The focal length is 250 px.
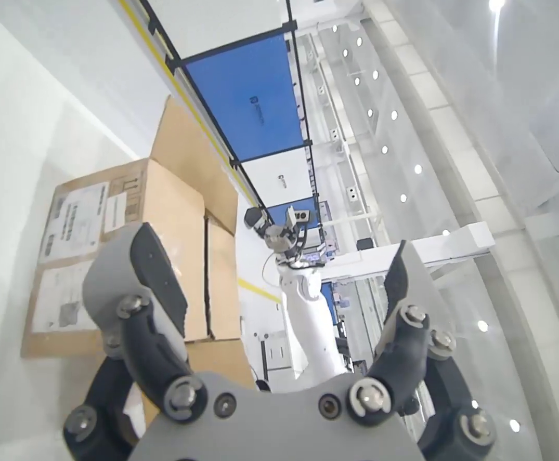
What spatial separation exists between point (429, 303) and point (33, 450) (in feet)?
1.433

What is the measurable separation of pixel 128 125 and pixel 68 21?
611 millimetres

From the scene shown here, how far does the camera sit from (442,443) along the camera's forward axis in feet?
0.200

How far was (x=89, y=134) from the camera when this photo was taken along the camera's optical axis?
43.2 centimetres

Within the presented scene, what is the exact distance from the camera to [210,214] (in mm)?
494

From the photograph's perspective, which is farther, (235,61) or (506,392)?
(506,392)

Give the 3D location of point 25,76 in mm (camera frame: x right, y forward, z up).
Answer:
(-372, 328, 225)

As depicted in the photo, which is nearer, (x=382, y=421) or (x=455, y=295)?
(x=382, y=421)

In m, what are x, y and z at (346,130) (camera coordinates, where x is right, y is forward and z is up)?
(1.727, 6.456, 2.595)

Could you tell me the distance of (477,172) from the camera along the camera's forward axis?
433.3 cm

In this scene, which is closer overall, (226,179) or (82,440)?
(82,440)

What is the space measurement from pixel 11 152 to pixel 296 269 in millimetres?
559

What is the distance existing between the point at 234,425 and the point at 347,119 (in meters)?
7.260

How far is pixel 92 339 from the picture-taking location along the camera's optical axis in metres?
0.255

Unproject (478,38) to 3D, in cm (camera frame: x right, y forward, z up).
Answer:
(298.3, 345.1, 288.3)

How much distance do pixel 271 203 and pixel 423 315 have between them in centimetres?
481.4

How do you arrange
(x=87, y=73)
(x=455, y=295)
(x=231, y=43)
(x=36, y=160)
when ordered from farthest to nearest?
(x=455, y=295) > (x=231, y=43) > (x=87, y=73) > (x=36, y=160)

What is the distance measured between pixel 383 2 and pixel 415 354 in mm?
7411

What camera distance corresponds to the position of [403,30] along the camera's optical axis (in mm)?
4939

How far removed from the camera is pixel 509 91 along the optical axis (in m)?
3.371

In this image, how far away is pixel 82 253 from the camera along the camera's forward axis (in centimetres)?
29.9

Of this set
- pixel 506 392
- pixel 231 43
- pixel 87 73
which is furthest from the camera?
pixel 506 392

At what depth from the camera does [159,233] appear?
12.32 inches
